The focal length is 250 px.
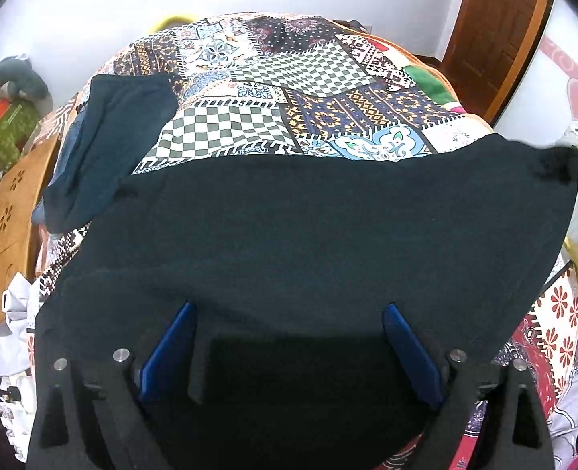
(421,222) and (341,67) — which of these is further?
(341,67)

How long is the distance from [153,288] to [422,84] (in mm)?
514

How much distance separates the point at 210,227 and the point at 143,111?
1.145 ft

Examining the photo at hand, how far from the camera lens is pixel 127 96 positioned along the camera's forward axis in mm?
342

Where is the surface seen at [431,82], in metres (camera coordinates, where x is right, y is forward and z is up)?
(0.277, 0.353, 0.296)

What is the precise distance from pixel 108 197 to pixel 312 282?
0.987ft

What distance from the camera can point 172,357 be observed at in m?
0.080

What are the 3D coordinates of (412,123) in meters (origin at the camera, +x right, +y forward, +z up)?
(0.179, 0.302, 0.163)

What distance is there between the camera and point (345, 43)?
42.9 centimetres

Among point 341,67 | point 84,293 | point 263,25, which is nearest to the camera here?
point 84,293

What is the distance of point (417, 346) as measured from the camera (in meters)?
0.074

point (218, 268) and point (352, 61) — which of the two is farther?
point (352, 61)

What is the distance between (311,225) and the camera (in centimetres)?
16.3

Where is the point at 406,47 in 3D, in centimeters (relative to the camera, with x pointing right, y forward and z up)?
(97.3, 144.2, 156.4)

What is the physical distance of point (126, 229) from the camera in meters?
0.165

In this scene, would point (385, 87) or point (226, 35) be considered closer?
point (385, 87)

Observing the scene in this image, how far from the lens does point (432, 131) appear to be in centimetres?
28.0

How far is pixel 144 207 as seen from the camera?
0.571 feet

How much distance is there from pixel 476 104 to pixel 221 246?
6.853 ft

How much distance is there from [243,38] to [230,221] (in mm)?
590

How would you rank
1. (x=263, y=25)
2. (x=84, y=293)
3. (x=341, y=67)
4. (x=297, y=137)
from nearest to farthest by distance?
1. (x=84, y=293)
2. (x=297, y=137)
3. (x=341, y=67)
4. (x=263, y=25)

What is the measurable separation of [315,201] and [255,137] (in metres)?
0.135

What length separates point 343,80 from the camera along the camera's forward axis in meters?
0.396
